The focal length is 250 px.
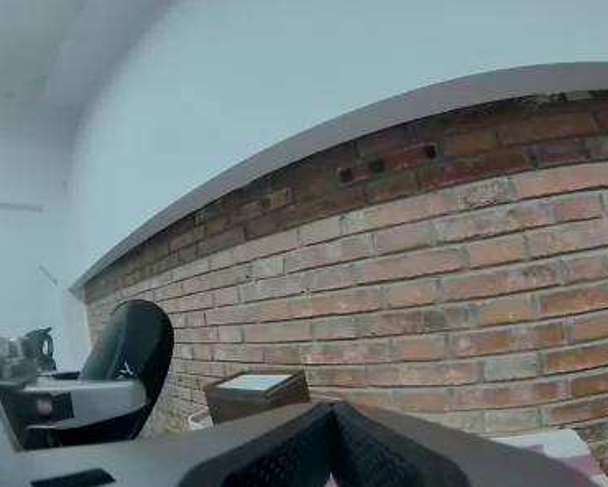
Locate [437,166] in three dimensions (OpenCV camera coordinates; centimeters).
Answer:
(27.2, -16.7, 46.9)

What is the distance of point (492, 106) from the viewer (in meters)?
0.416

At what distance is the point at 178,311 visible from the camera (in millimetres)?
895

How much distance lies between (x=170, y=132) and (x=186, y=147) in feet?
0.494

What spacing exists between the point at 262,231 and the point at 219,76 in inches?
18.88

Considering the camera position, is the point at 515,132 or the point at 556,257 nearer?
the point at 556,257

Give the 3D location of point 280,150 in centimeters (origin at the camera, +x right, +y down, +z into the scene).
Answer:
(-5.5, -20.6, 55.2)

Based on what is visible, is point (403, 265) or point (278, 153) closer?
point (403, 265)

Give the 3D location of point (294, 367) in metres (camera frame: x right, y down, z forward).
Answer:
(-0.029, 0.319, 0.594)

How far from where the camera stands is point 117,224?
0.973m

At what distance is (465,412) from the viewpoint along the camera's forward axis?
14.42 inches

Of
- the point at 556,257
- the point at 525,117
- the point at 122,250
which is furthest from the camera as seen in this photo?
the point at 122,250

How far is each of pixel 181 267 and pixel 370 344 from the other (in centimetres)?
73.8

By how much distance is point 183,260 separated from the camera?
2.939 feet

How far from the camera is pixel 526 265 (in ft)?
1.164

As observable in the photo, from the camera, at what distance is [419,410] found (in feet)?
1.369

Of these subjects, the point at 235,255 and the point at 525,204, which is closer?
the point at 525,204

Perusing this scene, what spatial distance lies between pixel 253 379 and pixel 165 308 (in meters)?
0.647

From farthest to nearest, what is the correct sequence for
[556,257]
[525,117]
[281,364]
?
[281,364], [525,117], [556,257]

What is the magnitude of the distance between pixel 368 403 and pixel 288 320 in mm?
288

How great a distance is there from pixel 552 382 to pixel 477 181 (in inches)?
16.94

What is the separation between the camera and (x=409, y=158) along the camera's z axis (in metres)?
0.503

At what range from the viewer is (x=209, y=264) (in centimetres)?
80.8
